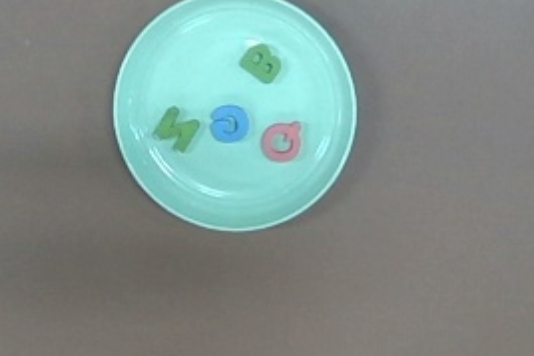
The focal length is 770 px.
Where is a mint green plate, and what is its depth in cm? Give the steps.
Location: (234, 98)
Endpoints: (114, 110), (355, 110)
Size in pixels = 355 - 114 = 241 px
True size: about 19.7 cm
Distance from the camera = focal length * true size / size in pixels = 770 * 19.7 / 241 = 62.9 cm
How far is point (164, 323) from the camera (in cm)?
68.6
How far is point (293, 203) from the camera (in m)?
0.643
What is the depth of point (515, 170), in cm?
64.8
